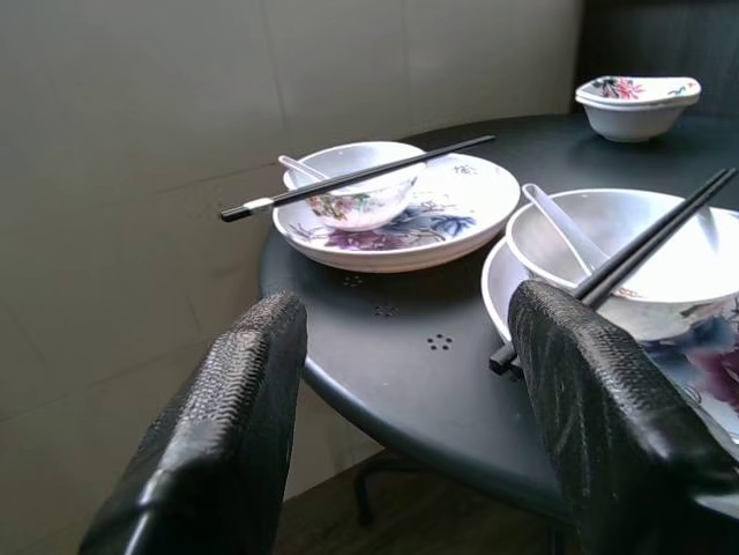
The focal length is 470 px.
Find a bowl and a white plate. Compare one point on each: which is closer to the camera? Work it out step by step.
Bowl: pixel (360, 207), depth ≈ 39.8 cm
White plate: pixel (465, 195), depth ≈ 45.5 cm
Depths: 39.8 < 45.5
Answer: bowl
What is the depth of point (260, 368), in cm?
6.7
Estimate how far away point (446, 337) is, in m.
0.303
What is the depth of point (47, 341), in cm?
59.0
